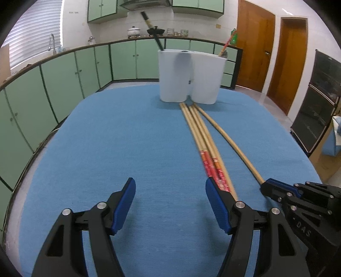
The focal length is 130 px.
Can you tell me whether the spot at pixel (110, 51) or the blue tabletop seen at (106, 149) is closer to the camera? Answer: The blue tabletop seen at (106, 149).
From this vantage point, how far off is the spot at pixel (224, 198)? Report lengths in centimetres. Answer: 8.3 cm.
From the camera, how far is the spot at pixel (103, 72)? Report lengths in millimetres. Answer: 1611 mm.
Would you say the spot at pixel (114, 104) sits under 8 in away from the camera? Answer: No.
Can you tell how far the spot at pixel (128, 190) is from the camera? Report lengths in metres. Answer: 0.098 m.
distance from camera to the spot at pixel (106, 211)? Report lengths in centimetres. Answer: 6.8 cm.
